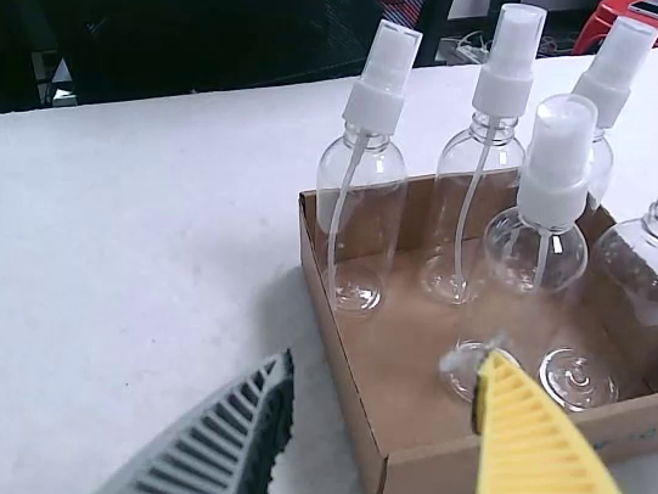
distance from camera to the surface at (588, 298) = 0.241 meters
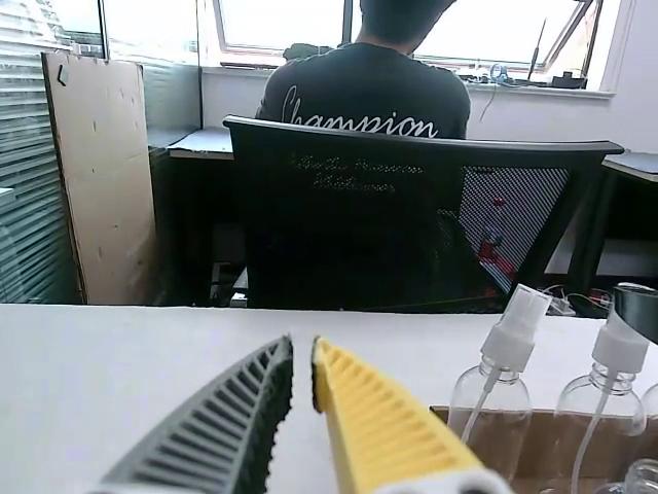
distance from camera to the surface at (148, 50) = 1.687 meters
